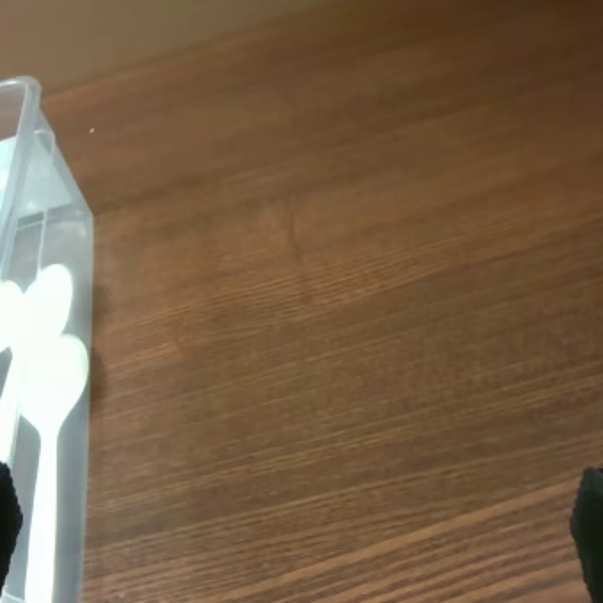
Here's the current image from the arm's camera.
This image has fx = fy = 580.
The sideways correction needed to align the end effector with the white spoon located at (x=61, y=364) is 4.8 in to the left.
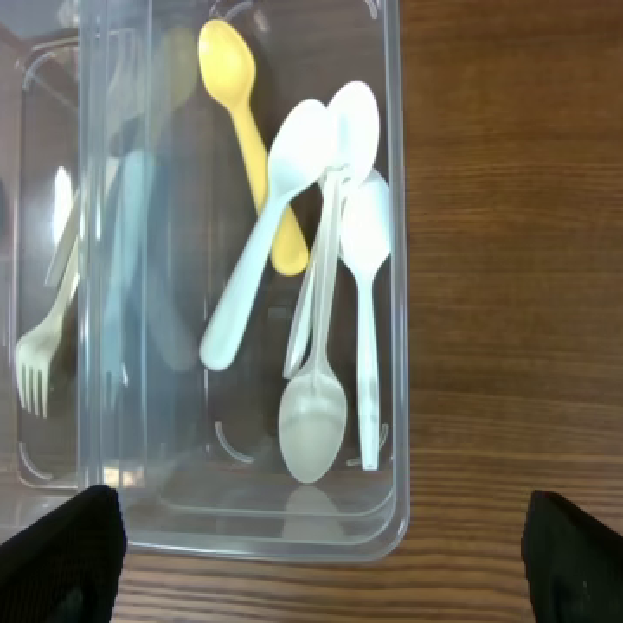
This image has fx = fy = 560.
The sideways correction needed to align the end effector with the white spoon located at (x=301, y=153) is 0.5 in to the left.
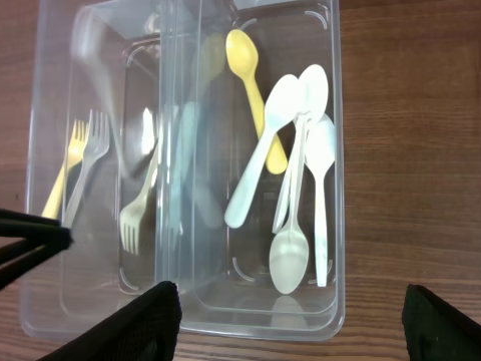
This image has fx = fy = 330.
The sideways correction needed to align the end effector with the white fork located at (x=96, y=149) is 9.1 in to the left.
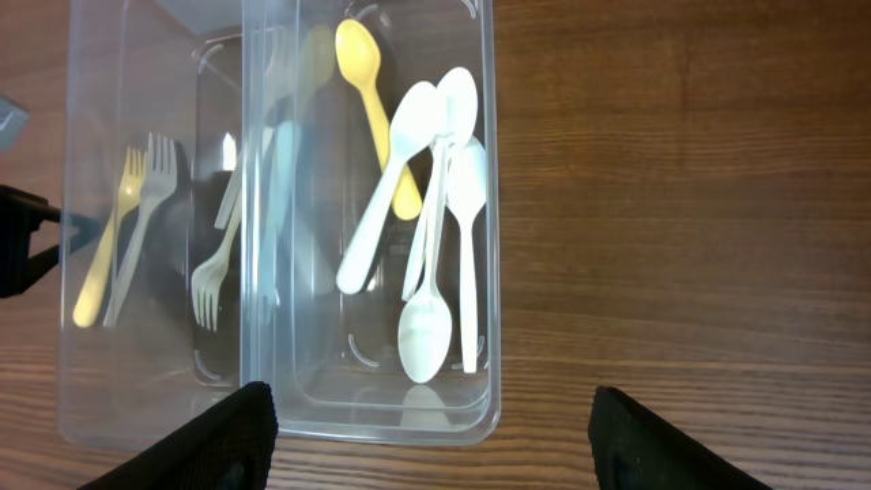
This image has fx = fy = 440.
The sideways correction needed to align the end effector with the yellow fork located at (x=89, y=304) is 11.6 in to the left.
